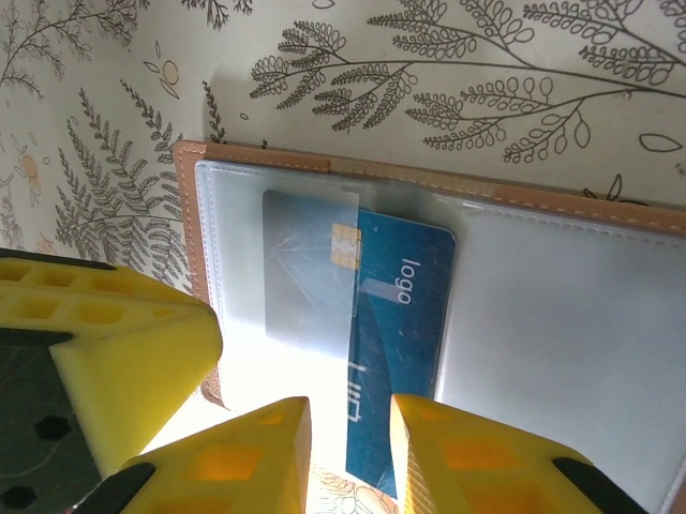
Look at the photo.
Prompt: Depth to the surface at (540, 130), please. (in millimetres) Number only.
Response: 84

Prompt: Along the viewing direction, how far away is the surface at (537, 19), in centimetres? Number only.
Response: 7.8

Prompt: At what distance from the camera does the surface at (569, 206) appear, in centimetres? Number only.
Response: 8.2

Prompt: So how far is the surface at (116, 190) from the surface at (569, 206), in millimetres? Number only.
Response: 167

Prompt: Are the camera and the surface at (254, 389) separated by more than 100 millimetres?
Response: Yes

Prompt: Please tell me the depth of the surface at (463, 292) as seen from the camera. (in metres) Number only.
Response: 0.094

